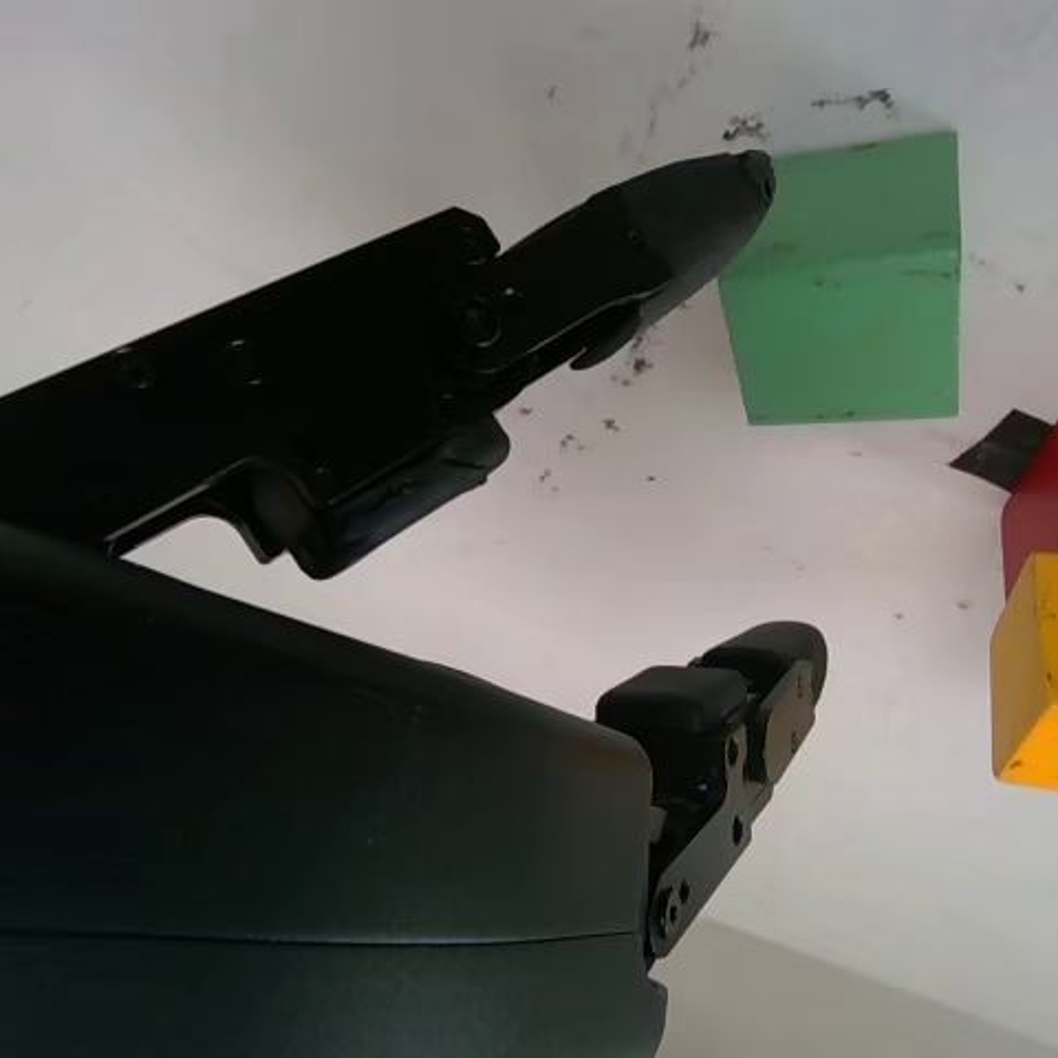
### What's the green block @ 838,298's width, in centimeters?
4.6 centimeters.

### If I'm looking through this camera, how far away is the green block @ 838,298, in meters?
0.178 meters.

